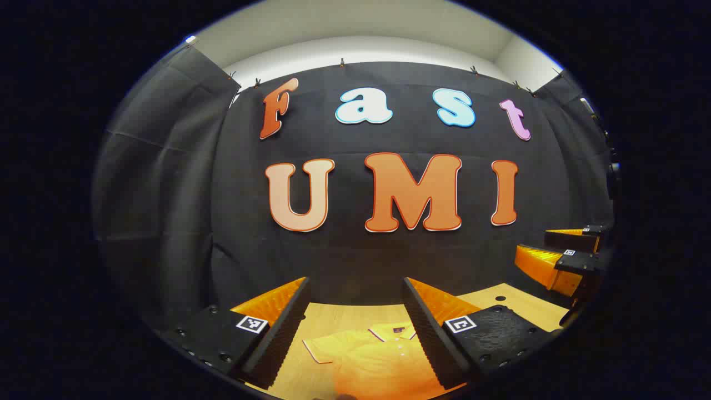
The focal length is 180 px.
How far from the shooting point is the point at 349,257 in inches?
24.93

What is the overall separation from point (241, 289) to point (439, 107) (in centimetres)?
126.0

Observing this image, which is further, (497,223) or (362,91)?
(362,91)

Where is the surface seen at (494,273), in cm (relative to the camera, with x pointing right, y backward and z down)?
(58.2, -51.7, 33.1)

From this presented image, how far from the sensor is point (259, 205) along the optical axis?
25.26 inches

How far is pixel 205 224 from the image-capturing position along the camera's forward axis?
0.577 meters

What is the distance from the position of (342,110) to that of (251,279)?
914 millimetres

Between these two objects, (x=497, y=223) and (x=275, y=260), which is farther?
(x=275, y=260)

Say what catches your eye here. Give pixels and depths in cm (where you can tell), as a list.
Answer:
- yellow shirt [372,361]
- table [333,319]: 52.7 cm

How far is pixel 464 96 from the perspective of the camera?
21.08 inches

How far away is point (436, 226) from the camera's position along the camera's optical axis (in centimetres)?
57.9

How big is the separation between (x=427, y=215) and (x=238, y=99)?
45.28 inches

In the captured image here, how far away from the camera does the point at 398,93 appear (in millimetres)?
616

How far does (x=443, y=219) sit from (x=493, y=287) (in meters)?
0.585

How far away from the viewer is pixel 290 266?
0.638 meters

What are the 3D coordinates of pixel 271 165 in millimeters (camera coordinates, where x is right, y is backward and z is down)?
(-334, -643, -171)

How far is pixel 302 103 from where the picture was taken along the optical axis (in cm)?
64.7
